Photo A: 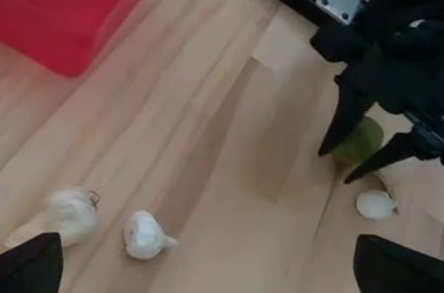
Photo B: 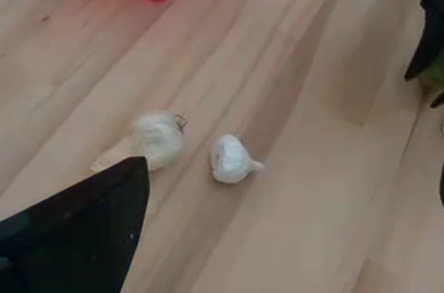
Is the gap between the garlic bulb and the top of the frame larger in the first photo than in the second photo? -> yes
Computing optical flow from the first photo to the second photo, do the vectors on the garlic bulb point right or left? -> right
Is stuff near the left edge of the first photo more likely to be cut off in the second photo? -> no
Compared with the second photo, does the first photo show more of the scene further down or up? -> up
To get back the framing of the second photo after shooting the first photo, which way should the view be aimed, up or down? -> down
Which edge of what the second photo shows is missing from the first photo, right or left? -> left
